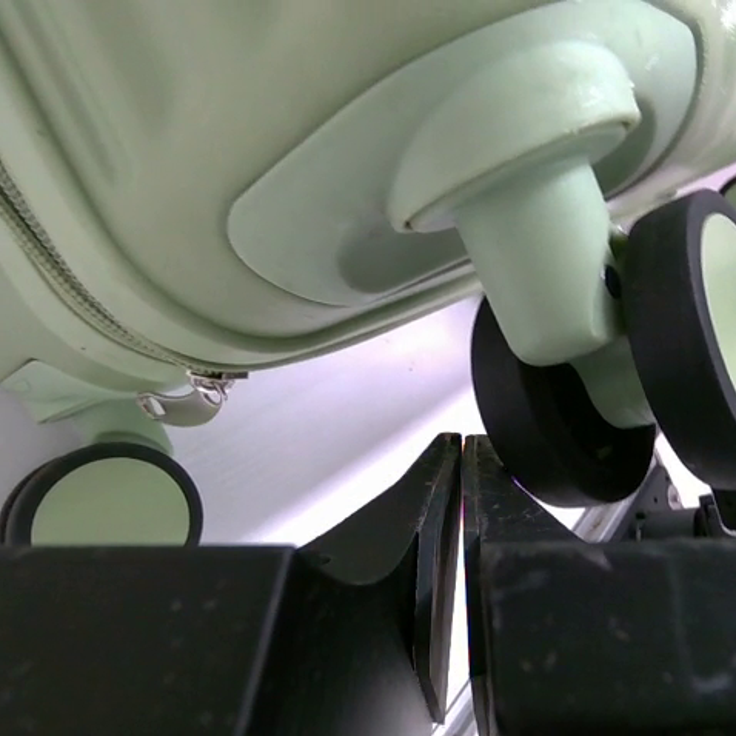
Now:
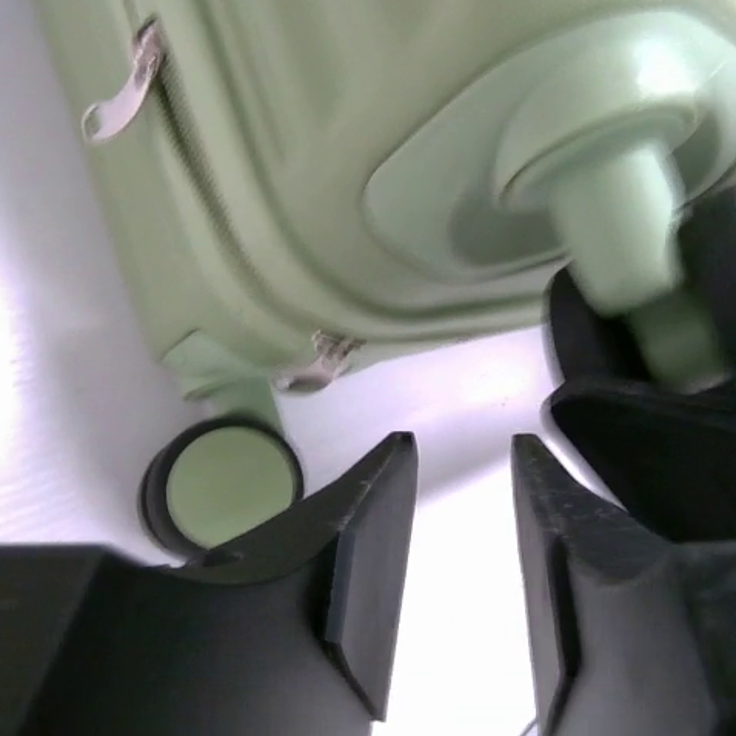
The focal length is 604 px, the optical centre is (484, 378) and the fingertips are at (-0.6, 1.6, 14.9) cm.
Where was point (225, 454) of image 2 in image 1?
[109, 481]
